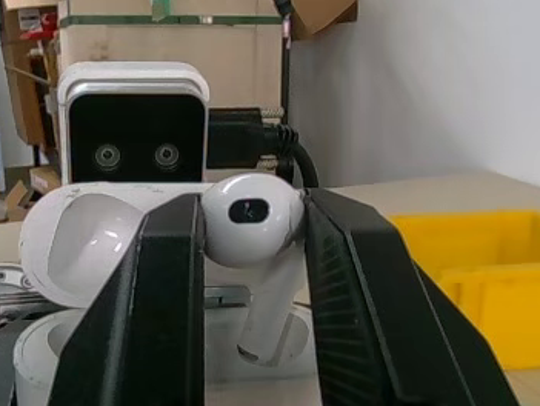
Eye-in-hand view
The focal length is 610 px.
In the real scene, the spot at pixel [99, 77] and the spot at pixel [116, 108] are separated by 0.4 inches, point to point.
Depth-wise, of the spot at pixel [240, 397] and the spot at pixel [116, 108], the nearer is the spot at pixel [240, 397].
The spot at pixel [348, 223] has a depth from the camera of 3.2 inches.
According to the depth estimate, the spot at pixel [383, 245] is 3.0 inches from the camera.
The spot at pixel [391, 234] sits 3.1 inches from the camera.
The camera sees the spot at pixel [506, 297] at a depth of 16.6 inches.
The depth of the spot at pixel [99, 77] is 7.1 inches.
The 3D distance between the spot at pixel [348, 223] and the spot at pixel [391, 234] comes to 0.2 inches.
